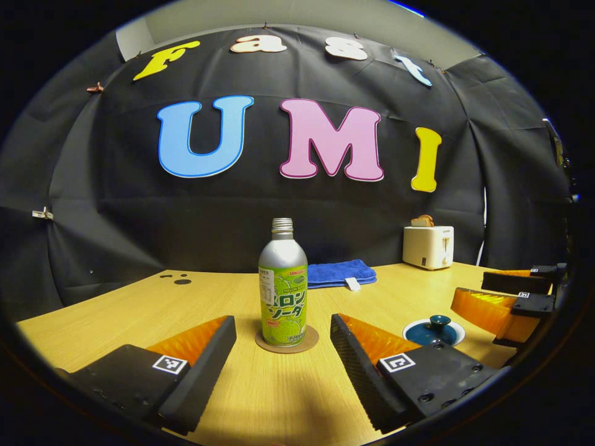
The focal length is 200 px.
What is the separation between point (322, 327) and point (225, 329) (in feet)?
0.584

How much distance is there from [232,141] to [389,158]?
0.444 m

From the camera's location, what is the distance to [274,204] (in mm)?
496

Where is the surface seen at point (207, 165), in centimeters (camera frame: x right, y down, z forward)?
(-21.7, -16.1, 43.0)

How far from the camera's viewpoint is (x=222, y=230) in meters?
0.487

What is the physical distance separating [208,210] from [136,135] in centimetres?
35.4

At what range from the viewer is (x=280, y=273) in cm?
18.6

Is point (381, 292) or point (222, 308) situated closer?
point (222, 308)

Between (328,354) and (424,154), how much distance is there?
69.2 cm

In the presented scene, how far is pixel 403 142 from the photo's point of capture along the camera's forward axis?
1.690ft

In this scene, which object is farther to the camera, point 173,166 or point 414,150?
point 414,150

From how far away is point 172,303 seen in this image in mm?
289

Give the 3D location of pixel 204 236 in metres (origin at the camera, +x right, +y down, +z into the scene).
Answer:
(-0.246, 0.042, 0.482)

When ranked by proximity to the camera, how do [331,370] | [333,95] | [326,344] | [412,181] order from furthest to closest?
[412,181] → [333,95] → [326,344] → [331,370]

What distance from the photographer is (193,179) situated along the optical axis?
0.435 m

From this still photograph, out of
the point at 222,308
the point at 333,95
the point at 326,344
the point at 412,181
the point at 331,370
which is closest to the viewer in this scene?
the point at 331,370

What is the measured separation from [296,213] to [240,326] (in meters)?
0.345

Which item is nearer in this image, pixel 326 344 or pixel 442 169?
pixel 326 344

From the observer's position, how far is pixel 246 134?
17.30 inches

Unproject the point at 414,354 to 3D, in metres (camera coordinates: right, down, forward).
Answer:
(0.061, 0.073, 0.065)

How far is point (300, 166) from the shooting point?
0.476 meters

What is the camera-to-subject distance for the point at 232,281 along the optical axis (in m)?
0.454

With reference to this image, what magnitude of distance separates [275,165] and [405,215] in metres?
0.448
